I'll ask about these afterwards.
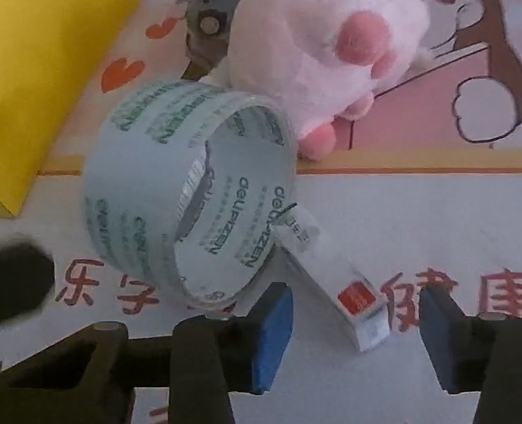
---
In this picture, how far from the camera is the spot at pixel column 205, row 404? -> 7.1 cm
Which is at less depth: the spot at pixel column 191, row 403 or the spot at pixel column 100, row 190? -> the spot at pixel column 191, row 403
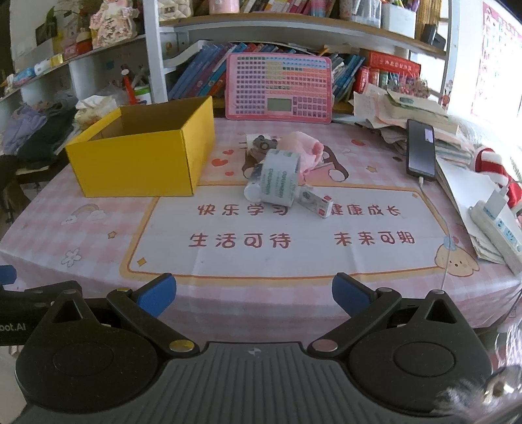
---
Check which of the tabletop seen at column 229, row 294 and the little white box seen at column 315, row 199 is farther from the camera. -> the little white box
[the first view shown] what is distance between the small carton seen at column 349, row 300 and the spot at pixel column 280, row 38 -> 10.4 cm
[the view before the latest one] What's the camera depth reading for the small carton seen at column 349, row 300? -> 17.0 cm
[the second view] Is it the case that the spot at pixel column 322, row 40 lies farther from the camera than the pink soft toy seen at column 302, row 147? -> yes
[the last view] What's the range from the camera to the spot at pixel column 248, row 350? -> 5.5 cm
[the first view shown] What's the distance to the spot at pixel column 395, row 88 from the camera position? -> 25.5 cm
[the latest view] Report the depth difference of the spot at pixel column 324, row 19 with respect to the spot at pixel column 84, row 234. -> 16.7 cm
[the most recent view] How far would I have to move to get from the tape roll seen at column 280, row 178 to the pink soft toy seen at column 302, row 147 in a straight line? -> 9.9 cm
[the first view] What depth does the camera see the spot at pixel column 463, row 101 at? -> 23.9 cm
